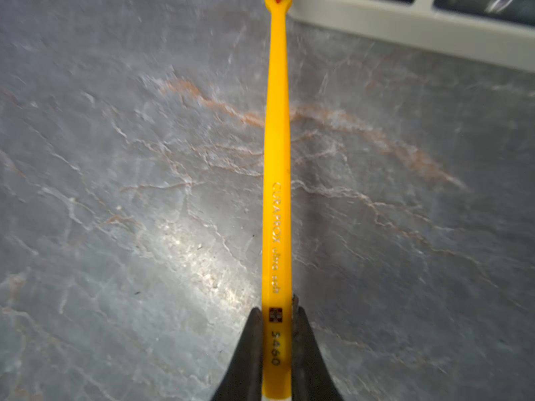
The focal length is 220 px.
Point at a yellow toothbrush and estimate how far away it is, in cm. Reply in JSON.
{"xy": [277, 201], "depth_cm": 8.6}
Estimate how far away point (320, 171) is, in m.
0.12
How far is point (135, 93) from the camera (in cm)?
14.1
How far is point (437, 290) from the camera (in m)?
0.11
